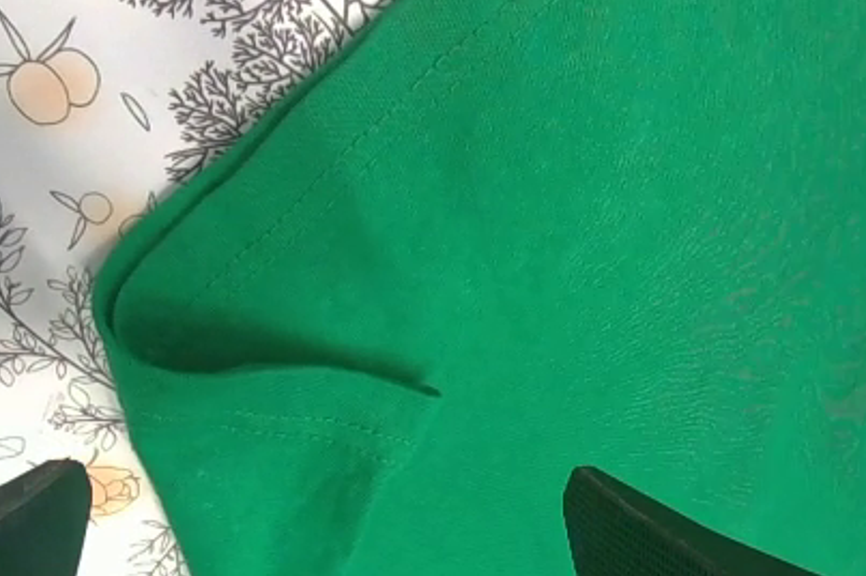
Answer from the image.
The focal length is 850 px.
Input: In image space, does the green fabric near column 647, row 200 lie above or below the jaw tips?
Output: Above.
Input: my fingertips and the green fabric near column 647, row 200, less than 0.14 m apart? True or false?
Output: True.
